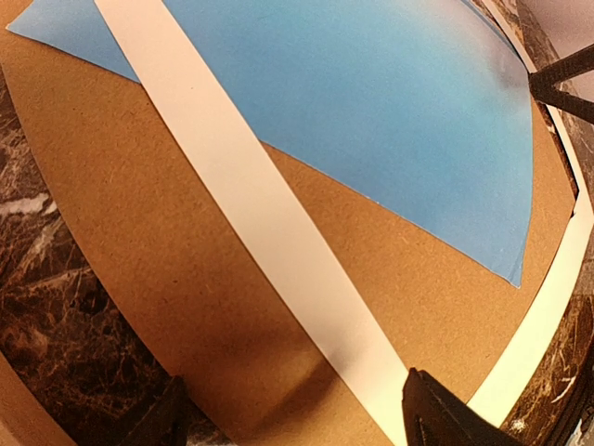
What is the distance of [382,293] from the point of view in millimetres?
124

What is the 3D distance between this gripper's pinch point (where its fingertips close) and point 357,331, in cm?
3.7

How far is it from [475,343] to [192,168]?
0.522 feet

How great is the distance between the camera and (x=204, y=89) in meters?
0.108

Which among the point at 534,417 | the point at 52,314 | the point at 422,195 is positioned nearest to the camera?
the point at 52,314

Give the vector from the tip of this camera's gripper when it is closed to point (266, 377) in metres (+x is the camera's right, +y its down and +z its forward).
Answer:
(-0.010, 0.001, 0.012)

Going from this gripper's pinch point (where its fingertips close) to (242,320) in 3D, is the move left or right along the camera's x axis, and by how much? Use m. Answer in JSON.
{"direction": "left", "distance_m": 0.018}

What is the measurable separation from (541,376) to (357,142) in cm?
22.2

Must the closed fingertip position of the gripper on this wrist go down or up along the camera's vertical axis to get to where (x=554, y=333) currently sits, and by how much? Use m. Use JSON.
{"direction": "down", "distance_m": 0.030}

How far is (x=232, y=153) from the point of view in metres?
0.109

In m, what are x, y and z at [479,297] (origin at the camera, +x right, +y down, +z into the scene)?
(0.100, 0.039, 0.144)

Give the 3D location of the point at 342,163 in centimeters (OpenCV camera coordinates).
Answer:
(2.1, -2.4, 12.4)

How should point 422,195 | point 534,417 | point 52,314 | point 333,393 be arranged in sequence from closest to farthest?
1. point 52,314
2. point 333,393
3. point 422,195
4. point 534,417

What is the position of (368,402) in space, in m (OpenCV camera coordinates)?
(0.033, 0.075, 0.117)

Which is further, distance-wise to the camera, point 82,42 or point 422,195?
point 422,195

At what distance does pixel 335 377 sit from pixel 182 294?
0.066 m

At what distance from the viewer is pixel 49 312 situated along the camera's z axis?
0.274 ft

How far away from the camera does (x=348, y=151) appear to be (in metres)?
0.125

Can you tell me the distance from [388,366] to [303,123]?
4.17 inches

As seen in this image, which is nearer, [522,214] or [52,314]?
[52,314]

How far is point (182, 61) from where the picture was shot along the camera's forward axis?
0.348 ft

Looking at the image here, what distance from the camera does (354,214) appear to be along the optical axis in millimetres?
123

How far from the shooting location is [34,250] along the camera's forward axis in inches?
3.30

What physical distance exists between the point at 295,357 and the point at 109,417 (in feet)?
0.238

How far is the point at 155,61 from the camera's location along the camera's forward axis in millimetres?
103

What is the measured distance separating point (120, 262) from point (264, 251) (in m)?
0.049

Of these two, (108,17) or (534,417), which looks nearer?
(108,17)
